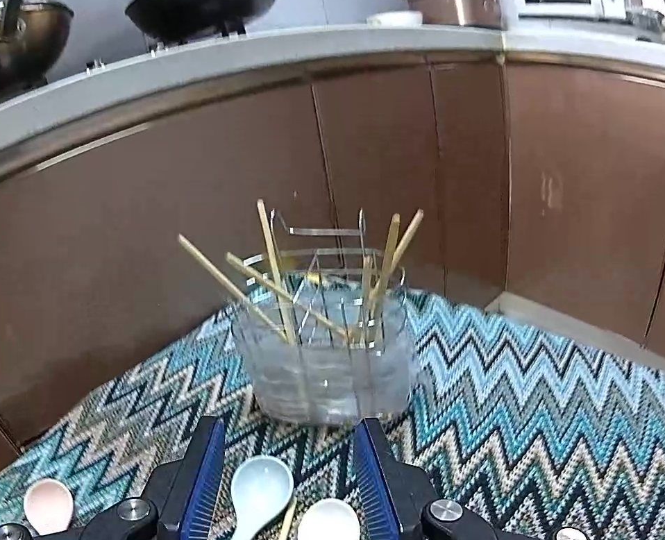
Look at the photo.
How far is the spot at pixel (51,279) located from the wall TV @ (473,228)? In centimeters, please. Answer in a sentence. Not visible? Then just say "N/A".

N/A

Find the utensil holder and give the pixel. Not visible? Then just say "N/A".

(328,368)

